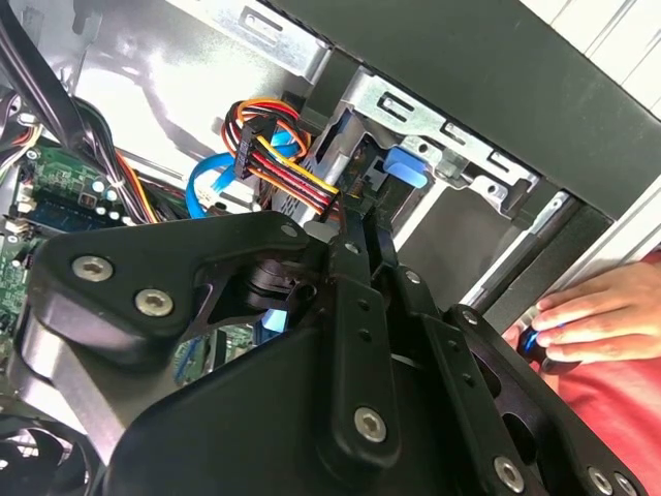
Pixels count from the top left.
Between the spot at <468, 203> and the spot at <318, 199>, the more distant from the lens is the spot at <468, 203>.
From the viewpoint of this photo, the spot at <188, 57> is 268mm away.
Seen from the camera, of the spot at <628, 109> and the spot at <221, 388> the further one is the spot at <628, 109>.
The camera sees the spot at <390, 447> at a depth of 64mm.
